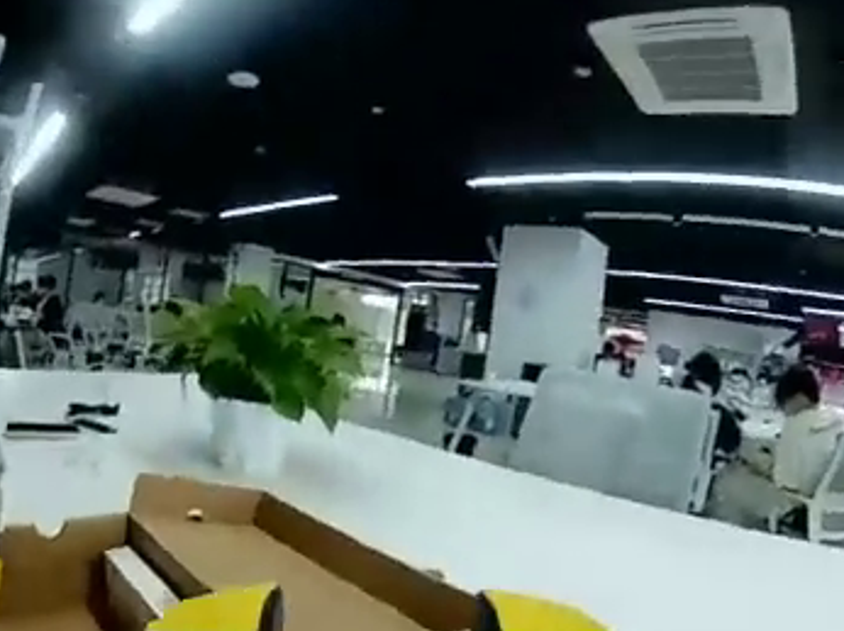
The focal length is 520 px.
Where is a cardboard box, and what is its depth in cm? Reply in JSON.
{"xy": [376, 629], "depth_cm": 33.7}
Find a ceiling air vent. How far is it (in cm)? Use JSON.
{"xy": [713, 62], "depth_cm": 165.5}
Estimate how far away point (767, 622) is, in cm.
41.5
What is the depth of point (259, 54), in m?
2.775
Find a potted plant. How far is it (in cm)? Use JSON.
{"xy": [274, 361], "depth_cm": 85.5}
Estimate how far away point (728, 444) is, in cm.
225.3
